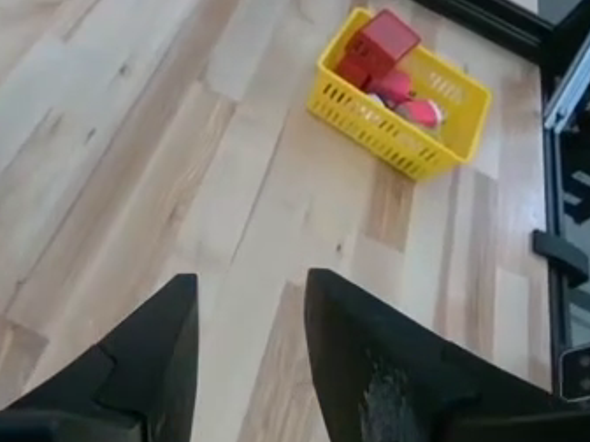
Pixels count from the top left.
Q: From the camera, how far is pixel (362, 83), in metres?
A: 0.529 m
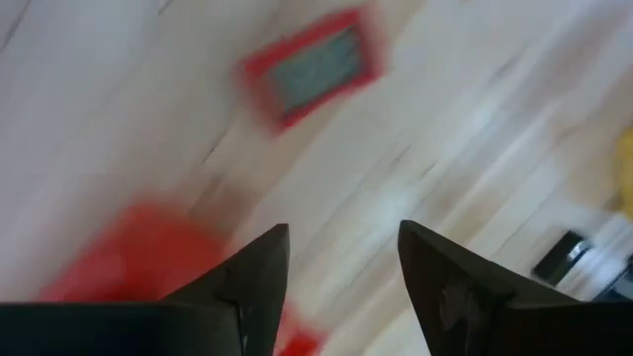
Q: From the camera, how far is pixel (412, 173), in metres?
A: 0.208 m
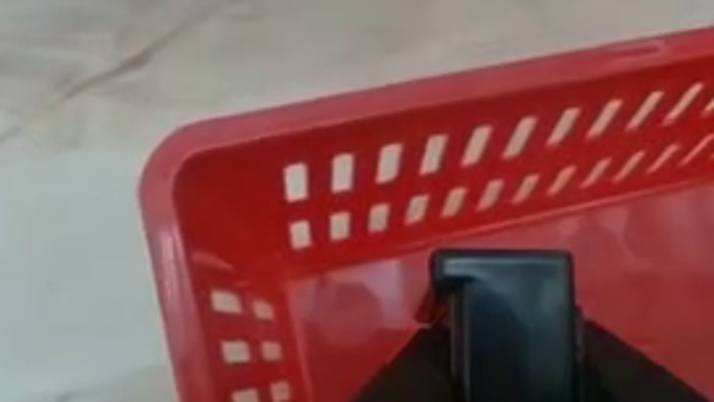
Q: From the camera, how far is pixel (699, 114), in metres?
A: 0.140 m
